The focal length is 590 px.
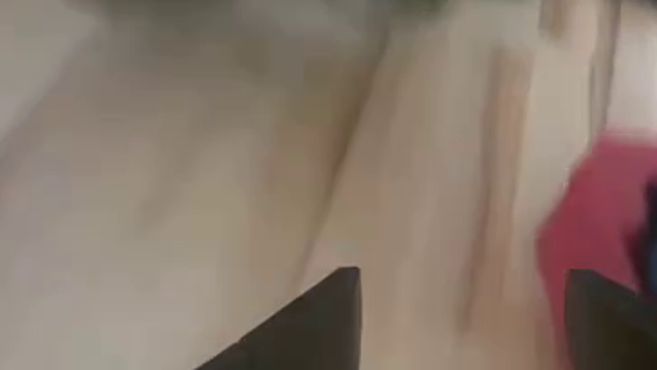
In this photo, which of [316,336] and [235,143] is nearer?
[316,336]

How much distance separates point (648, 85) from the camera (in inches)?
14.94

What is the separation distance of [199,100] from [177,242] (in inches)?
2.99

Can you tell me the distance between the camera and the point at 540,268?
11.15 inches

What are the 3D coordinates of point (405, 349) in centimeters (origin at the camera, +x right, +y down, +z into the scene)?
(3.3, 7.1, 24.8)

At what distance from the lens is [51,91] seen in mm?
280

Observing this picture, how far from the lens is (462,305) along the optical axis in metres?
0.264

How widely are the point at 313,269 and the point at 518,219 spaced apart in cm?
11.4

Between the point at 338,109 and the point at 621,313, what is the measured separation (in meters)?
0.240

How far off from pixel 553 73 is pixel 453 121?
9.3 cm

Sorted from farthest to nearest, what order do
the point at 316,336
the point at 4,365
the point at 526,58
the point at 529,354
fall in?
1. the point at 526,58
2. the point at 529,354
3. the point at 4,365
4. the point at 316,336

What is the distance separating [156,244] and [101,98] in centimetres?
7.8

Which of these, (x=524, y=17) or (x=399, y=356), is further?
(x=524, y=17)

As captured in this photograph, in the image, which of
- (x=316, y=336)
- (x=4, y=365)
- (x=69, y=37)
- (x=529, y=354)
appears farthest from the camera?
(x=69, y=37)

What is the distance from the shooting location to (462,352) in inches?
9.94

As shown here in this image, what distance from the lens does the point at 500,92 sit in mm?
343

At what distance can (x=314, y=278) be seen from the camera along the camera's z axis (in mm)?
258

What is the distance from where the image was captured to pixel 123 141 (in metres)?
0.274

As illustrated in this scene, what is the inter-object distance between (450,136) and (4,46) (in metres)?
0.216

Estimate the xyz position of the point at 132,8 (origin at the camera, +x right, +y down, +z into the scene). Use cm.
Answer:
(-9.7, -9.0, 31.5)

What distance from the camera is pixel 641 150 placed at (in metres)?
0.250

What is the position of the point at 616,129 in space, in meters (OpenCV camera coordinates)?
(0.183, -0.036, 0.350)

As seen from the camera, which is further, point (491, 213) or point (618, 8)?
point (618, 8)
